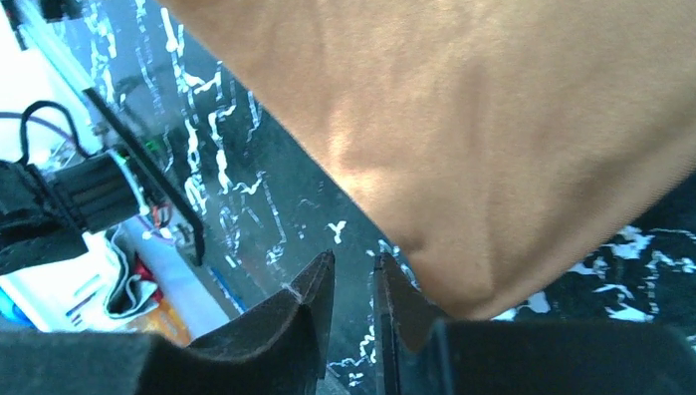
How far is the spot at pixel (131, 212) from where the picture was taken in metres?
0.396
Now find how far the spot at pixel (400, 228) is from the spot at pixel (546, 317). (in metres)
0.052
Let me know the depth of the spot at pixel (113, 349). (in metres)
0.034
